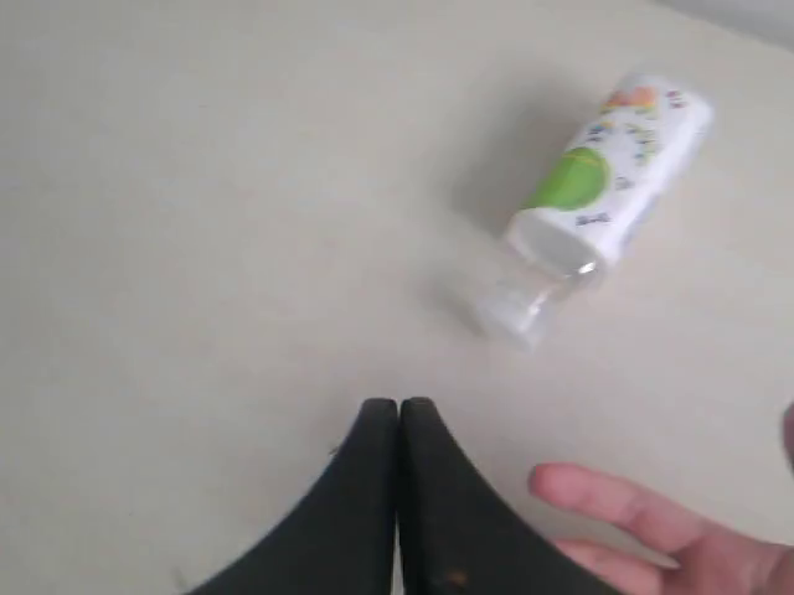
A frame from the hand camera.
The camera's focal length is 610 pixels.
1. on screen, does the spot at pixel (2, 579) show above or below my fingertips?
below
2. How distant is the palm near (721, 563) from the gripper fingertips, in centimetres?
17.5
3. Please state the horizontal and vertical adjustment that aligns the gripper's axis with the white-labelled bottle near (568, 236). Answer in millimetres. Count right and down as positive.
+94, +22
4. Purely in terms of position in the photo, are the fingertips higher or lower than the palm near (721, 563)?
higher
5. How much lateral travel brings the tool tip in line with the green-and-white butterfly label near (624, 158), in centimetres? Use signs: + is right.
+12.8
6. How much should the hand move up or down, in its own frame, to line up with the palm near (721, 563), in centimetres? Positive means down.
+10.5
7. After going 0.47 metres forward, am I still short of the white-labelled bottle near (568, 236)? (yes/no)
no
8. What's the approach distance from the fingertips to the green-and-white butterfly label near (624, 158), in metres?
0.239
